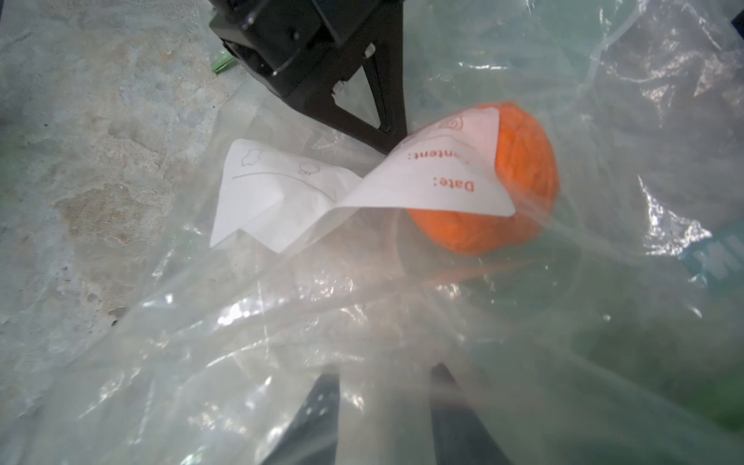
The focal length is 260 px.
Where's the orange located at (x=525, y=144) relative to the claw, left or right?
In the photo, the orange located at (x=525, y=144) is found to the right of the gripper.
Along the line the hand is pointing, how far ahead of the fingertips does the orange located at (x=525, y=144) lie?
For the fingertips to be even with the orange located at (x=525, y=144), the arm must advance 4.1 centimeters.
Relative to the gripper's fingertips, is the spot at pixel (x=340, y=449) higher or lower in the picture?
The spot at pixel (x=340, y=449) is lower in the picture.
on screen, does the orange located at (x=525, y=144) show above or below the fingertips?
The orange located at (x=525, y=144) appears above the fingertips in the photo.
